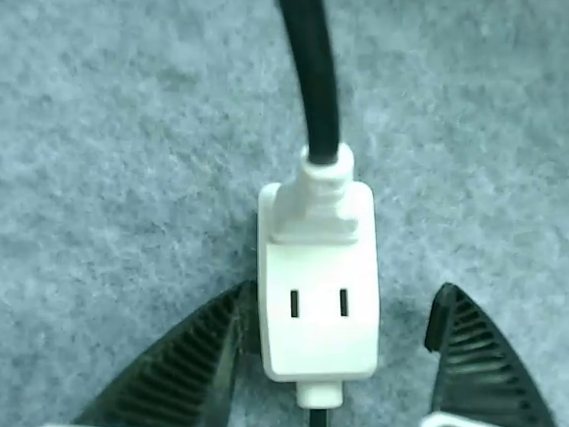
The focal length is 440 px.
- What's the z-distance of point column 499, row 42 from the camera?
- Point column 499, row 42 has a depth from the camera of 14.6 centimetres.
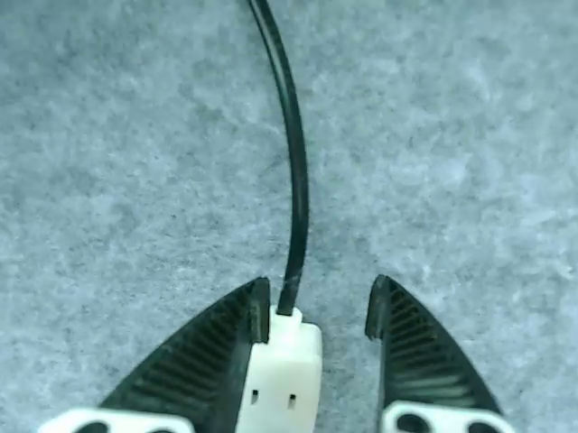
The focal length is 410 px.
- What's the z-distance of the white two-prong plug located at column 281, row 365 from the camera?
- The white two-prong plug located at column 281, row 365 has a depth from the camera of 13.1 centimetres.
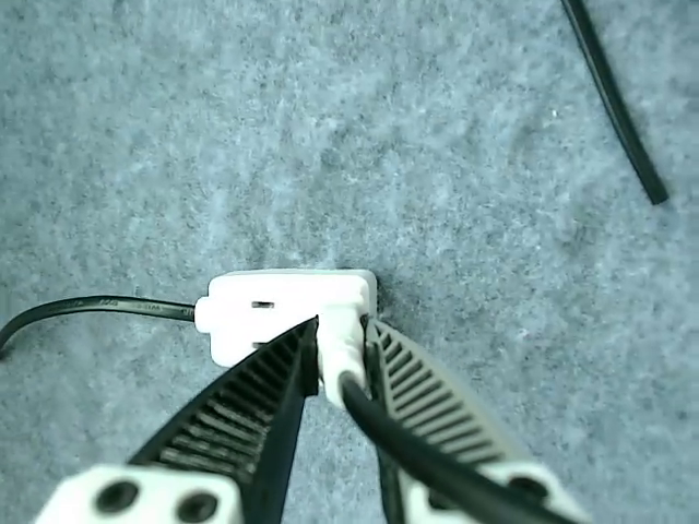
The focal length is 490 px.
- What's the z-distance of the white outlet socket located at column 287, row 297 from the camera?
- The white outlet socket located at column 287, row 297 has a depth from the camera of 14.4 centimetres.
